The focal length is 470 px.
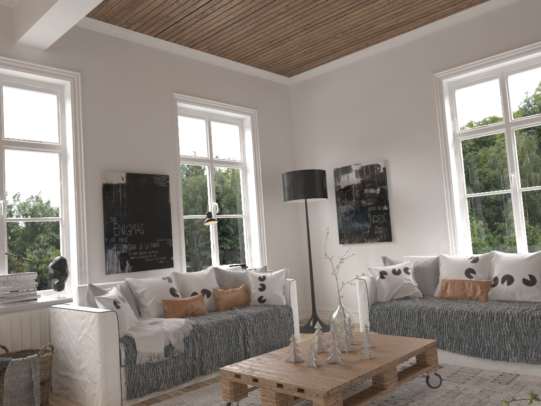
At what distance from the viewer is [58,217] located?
13.3 ft

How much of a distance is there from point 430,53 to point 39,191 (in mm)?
3979

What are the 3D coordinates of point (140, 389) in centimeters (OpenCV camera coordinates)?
(-87, 124, 312)

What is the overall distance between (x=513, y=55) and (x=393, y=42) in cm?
125

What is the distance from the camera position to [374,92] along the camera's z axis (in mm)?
5290

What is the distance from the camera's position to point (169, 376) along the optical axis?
329 centimetres

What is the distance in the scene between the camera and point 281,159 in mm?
5918

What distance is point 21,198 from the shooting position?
3865 millimetres

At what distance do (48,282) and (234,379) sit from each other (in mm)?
2152

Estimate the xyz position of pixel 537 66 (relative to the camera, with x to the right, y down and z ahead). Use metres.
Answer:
(2.45, -1.26, 4.31)

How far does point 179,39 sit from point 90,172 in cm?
165

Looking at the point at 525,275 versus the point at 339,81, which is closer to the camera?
the point at 525,275

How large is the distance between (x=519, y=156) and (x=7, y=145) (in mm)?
4533

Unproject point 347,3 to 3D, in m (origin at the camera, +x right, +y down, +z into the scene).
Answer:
(0.69, -1.80, 4.22)

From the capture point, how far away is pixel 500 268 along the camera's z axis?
368 centimetres

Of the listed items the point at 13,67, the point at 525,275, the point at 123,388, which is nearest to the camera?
the point at 123,388

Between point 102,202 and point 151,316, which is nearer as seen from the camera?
point 151,316

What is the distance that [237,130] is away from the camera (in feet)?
18.7

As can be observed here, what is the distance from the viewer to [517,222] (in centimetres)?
440

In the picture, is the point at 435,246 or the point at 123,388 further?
the point at 435,246

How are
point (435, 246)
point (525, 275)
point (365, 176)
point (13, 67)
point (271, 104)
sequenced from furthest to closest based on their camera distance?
point (271, 104) > point (365, 176) > point (435, 246) > point (13, 67) > point (525, 275)

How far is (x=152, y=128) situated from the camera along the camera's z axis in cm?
460

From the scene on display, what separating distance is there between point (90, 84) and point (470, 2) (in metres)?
3.58
